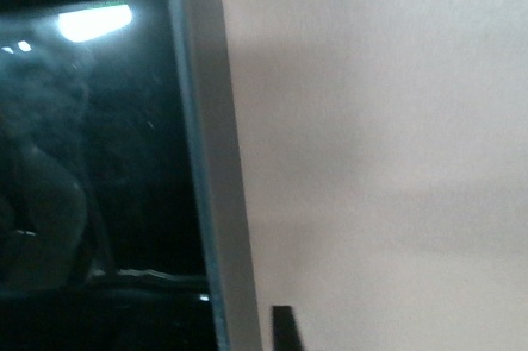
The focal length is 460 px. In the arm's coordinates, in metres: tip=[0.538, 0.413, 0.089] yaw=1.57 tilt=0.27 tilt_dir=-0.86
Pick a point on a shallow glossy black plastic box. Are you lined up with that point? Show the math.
Shallow glossy black plastic box: at (48, 213)
Where the gripper would land: (241, 235)
Gap right in the image ≈ -0.106 m
Gap up in the image ≈ 0.005 m
Image right, in the arm's axes = (cos(yaw), sin(yaw)) = (cos(1.57), sin(1.57)) = (0.001, 1.000)
Image up, in the arm's axes = (-sin(yaw), cos(yaw)) = (-1.000, 0.001)
Move = gap right × image right + gap up × image up = -0.106 × (0.001, 1.000) + 0.005 × (-1.000, 0.001) = (-0.005, -0.106) m
Goal = tip + move = (0.538, 0.413) + (-0.005, -0.106) = (0.533, 0.307) m
Distance to move = √((-0.005)² + (-0.106)²) = 0.106 m
Lined up (within 0.02 m)? 0.106 ≥ 0.02, so no
